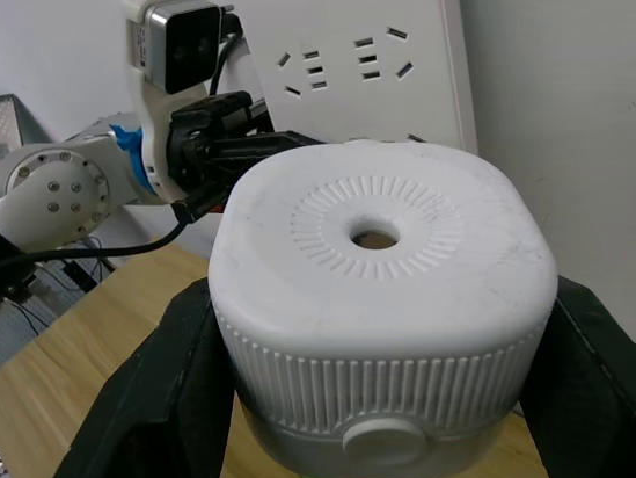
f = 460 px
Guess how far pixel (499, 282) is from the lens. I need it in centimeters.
Around 6.7cm
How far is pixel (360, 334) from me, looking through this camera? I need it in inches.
Around 2.4in
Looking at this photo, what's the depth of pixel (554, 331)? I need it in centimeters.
Around 7.3cm
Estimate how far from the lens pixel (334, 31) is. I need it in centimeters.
Around 16.4cm
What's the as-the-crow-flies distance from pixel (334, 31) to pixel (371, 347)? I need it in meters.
Around 0.137m
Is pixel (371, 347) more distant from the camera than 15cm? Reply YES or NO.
NO
